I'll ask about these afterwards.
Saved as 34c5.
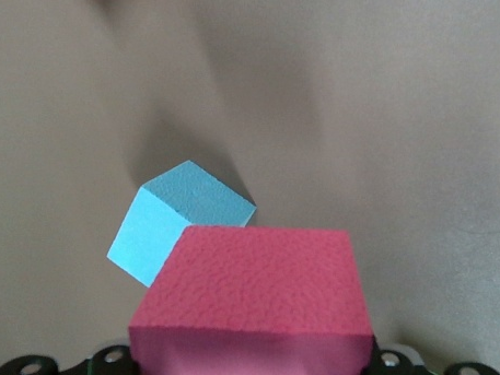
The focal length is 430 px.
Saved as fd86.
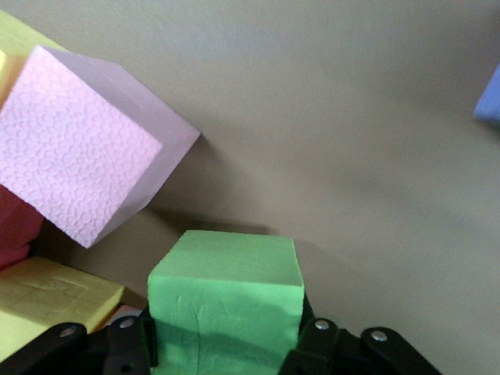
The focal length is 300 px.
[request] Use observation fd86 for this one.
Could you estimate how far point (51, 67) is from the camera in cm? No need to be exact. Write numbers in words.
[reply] Twelve centimetres
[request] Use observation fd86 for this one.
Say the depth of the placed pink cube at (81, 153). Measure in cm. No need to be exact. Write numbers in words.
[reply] Twelve centimetres
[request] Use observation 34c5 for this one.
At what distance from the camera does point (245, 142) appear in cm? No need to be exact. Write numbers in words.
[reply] Twenty-eight centimetres
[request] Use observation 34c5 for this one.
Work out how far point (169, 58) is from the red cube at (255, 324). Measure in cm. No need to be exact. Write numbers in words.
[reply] Twenty-two centimetres
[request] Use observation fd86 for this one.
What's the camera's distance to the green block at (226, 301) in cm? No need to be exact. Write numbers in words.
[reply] Eleven centimetres
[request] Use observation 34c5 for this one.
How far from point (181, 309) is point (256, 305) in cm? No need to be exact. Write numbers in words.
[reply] Two centimetres
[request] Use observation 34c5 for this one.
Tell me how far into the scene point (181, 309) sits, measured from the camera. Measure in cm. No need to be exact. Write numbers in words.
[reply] Eleven centimetres
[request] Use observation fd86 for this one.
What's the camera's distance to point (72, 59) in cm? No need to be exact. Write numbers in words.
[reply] Thirteen centimetres
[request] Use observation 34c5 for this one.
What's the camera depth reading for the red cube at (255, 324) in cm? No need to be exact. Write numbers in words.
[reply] Eleven centimetres
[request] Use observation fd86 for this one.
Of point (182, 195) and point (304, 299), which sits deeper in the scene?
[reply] Point (182, 195)
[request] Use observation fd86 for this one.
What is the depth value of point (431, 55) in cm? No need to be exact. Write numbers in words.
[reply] Sixteen centimetres
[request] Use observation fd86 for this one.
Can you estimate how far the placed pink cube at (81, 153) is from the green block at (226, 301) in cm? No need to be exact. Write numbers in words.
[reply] Eight centimetres
